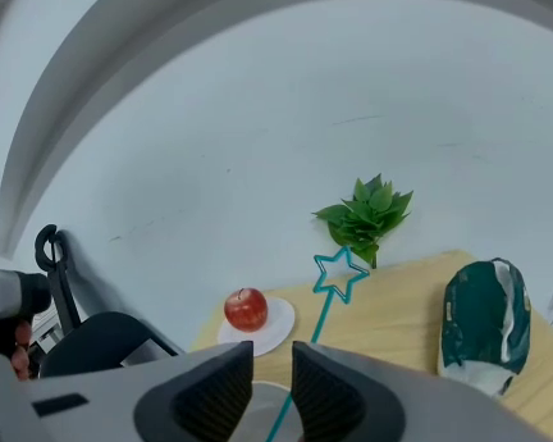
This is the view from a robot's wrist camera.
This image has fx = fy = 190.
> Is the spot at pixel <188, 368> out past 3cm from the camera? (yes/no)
yes
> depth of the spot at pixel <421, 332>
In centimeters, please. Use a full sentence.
As far as I can tell, the spot at pixel <421, 332> is 21.4cm from the camera.
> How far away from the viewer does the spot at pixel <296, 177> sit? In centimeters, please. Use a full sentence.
The estimated depth of the spot at pixel <296, 177> from the camera is 38.7cm.
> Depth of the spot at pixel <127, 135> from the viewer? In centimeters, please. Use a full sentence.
The depth of the spot at pixel <127, 135> is 41.8cm.
